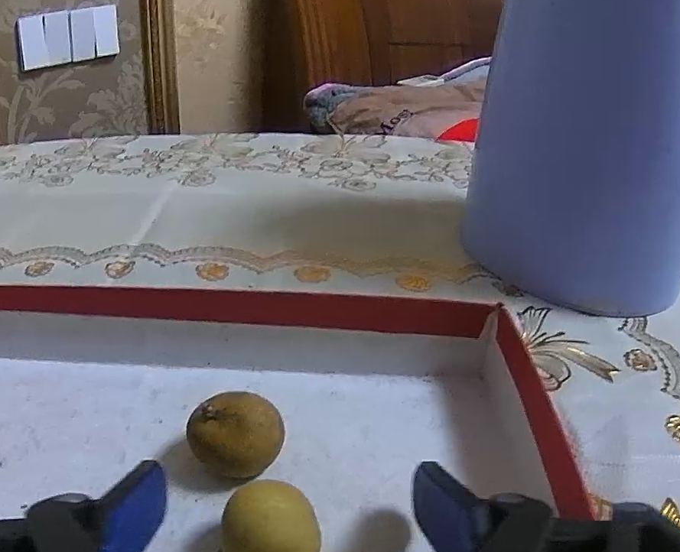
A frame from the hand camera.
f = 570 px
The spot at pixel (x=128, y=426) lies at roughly 19.2 centimetres from the camera.
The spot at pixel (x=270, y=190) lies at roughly 41.2 centimetres from the camera.
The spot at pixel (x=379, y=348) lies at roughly 22.2 centimetres from the camera.
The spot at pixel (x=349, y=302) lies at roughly 21.6 centimetres from the camera.
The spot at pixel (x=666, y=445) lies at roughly 19.9 centimetres from the camera.
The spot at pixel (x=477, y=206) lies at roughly 33.3 centimetres from the camera.
